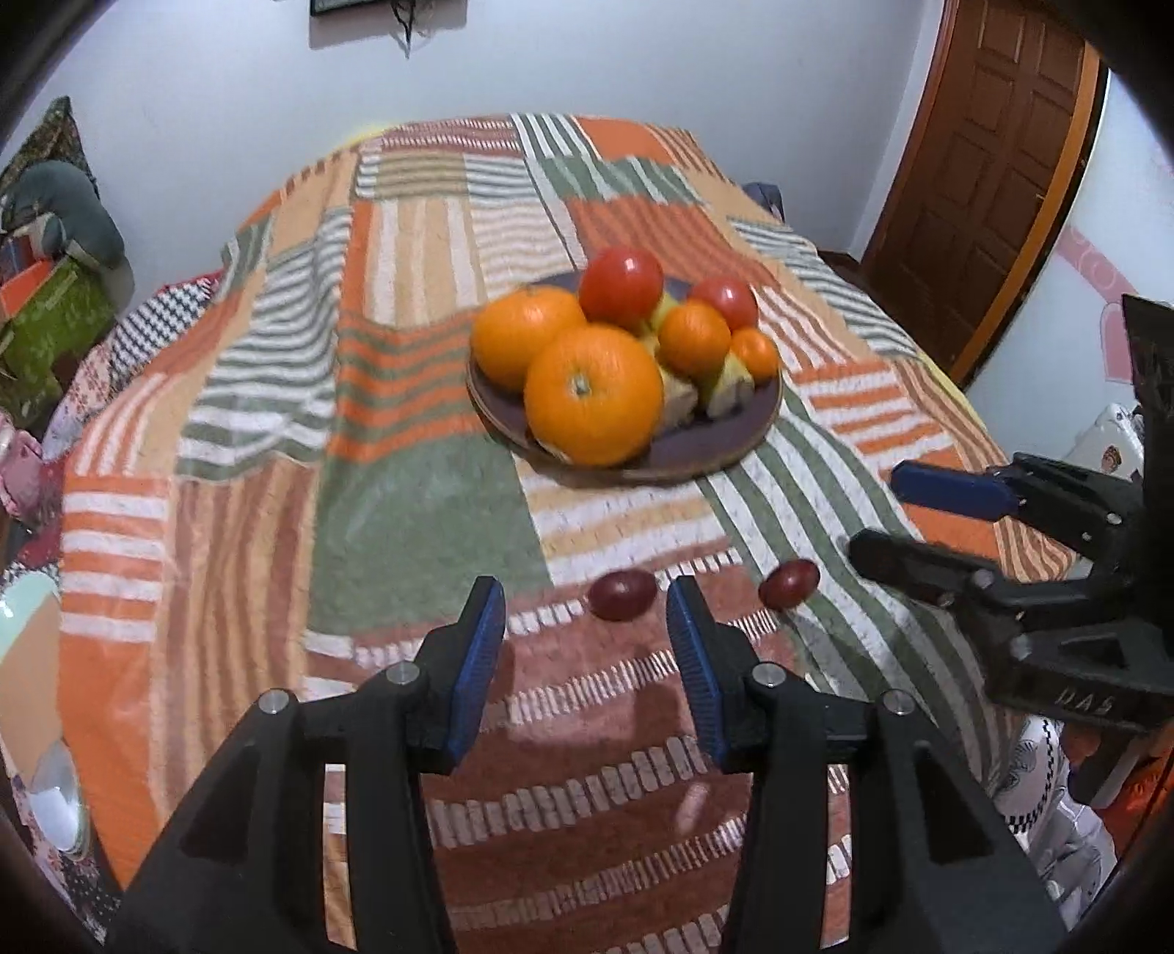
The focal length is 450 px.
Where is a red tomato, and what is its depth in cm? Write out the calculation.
Pixel: (621, 286)
Edge pixels: (582, 276), (661, 297)
Span in the image = sqrt((661 - 582)^2 + (297 - 276)^2) = 82 px
True span: about 4.2 cm
Distance from the camera = focal length * true span / span in the image = 450 * 4.2 / 82 = 23.0 cm
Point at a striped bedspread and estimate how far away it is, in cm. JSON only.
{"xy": [295, 494], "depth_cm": 19.6}
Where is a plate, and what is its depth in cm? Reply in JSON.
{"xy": [698, 448], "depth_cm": 22.8}
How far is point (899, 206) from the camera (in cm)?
144.2
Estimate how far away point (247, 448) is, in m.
0.215
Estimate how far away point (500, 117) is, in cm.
49.0
